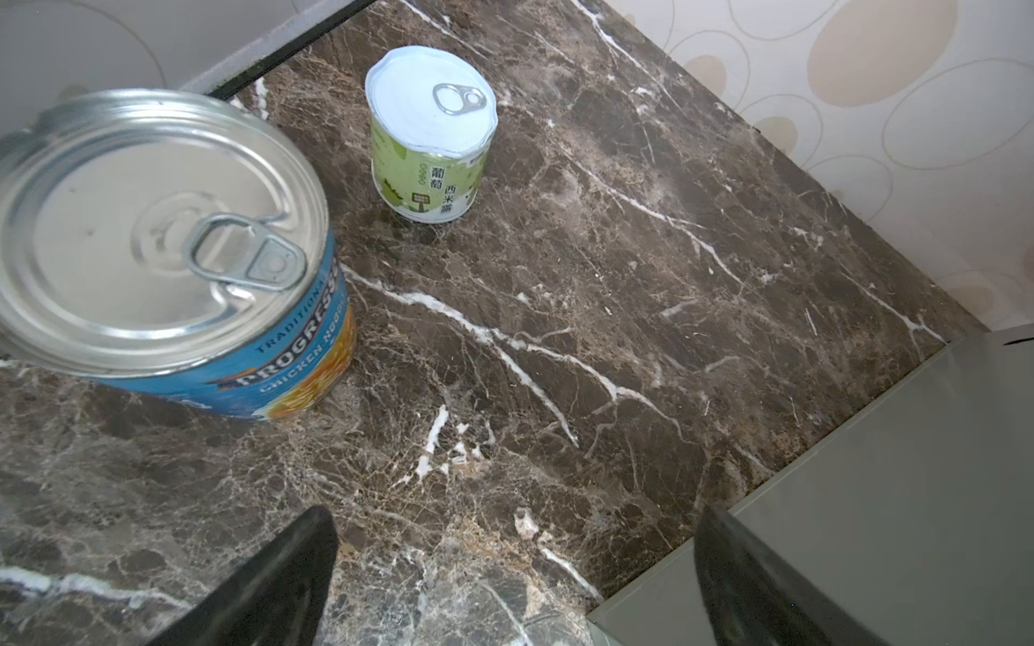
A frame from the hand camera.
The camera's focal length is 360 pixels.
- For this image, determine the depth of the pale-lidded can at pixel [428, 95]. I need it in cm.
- 21cm
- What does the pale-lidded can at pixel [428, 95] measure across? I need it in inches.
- 3in
